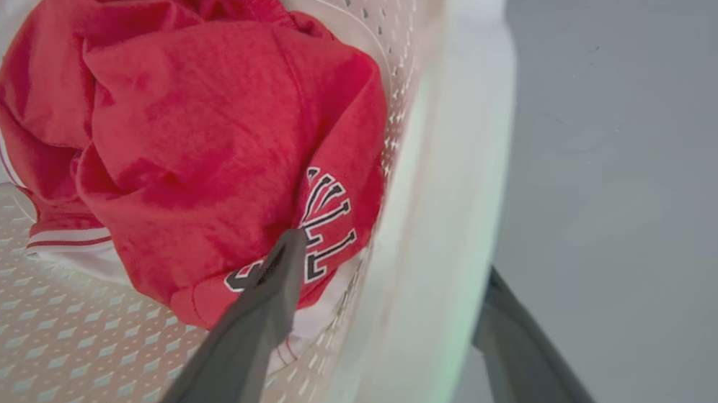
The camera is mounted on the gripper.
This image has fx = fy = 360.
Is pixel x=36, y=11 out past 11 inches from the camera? No
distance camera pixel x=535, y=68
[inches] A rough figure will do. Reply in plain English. The camera depth at pixel x=535, y=68 is 8 inches.
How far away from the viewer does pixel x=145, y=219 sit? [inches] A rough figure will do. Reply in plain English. Pixel x=145, y=219 lies at roughly 7 inches from the camera.
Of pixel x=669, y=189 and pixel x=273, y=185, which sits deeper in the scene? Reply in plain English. Measured from the camera, the farther of pixel x=669, y=189 and pixel x=273, y=185 is pixel x=669, y=189.
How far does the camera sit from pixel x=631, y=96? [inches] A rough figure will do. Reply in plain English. Seen from the camera, pixel x=631, y=96 lies at a depth of 7 inches.
